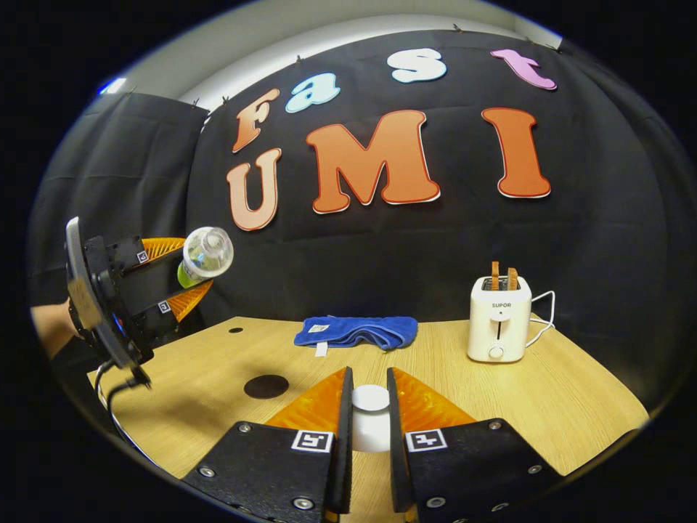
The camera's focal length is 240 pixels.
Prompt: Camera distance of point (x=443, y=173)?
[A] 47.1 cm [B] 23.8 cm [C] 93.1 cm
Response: A

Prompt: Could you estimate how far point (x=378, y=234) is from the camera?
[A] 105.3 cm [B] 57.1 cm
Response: B

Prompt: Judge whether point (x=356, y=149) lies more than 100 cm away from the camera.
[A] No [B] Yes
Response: A

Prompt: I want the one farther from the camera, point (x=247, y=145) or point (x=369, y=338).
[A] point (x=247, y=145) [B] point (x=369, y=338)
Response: A

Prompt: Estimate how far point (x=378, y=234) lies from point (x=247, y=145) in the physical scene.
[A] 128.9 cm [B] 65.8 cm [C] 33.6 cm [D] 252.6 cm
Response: B

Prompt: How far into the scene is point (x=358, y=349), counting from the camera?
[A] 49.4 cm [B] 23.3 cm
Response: A

